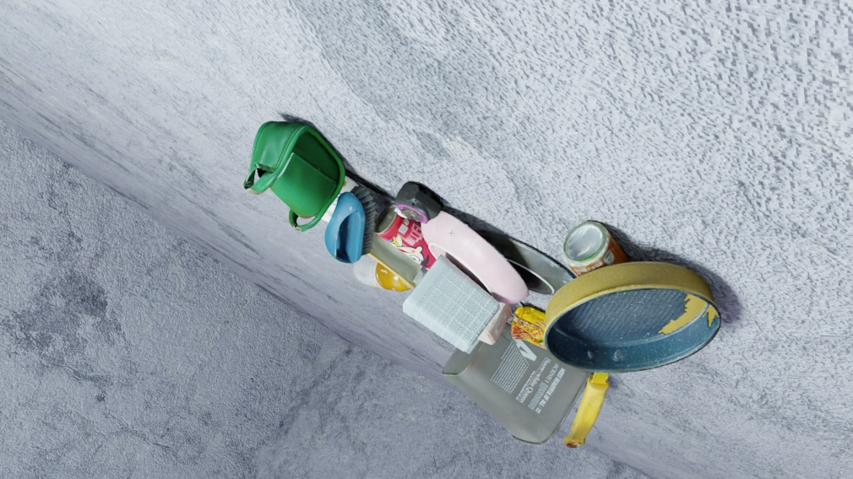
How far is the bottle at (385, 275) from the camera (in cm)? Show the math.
Opposite edges: (357, 261), (404, 291)
True span parallel to the image plane ≈ 10.7 cm
Span in pixels = √((404 − 357)² + (291 − 261)²) = 56 px
Focal length ≈ 770 px
Distance = focal length × true span ÷ span in pixels = 770 × 10.7 ÷ 56 = 147.1 cm
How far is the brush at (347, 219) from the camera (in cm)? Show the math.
Opposite edges: (359, 185), (343, 262)
True span parallel to the image plane ≈ 11.6 cm
Span in pixels = √((359 − 343)² + (262 − 185)²) = 79 px
Distance = focal length × true span ÷ span in pixels = 770 × 11.6 ÷ 79 = 113.1 cm
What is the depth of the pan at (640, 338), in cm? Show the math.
Opposite edges: (566, 439), (720, 316)
True span parallel to the image plane ≈ 24.0 cm
Span in pixels = √((720 − 566)² + (439 − 316)²) = 197 px
Distance = focal length × true span ÷ span in pixels = 770 × 24.0 ÷ 197 = 93.8 cm
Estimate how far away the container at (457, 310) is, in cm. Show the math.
Opposite edges: (419, 281), (485, 328)
True span parallel to the image plane ≈ 11.4 cm
Span in pixels = √((485 − 419)² + (328 − 281)²) = 81 px
Distance = focal length × true span ÷ span in pixels = 770 × 11.4 ÷ 81 = 108.4 cm
